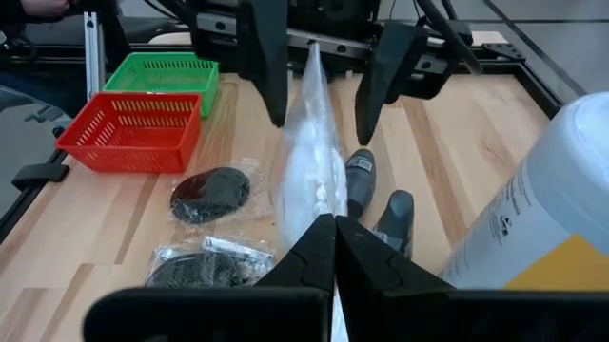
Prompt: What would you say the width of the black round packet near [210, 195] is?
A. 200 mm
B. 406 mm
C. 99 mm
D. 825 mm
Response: C. 99 mm

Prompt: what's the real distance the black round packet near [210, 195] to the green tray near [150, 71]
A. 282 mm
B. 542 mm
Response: A. 282 mm

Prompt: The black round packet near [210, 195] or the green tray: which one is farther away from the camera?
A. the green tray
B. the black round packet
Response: A. the green tray

